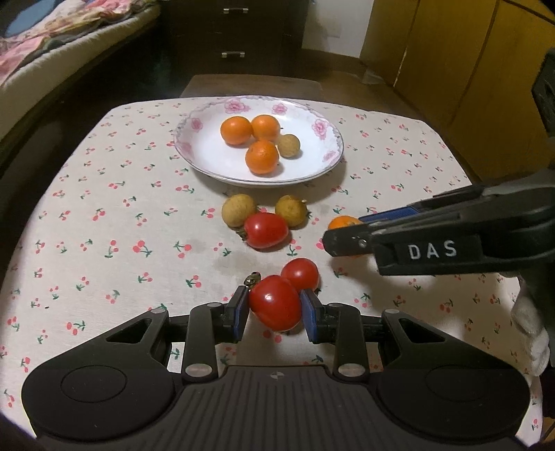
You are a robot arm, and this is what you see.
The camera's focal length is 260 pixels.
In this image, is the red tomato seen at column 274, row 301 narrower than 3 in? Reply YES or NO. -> YES
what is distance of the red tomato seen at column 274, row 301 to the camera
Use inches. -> 5.6 in
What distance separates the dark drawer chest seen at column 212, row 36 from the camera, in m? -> 0.777 m
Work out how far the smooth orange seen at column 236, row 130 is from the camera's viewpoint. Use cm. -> 27.0 cm
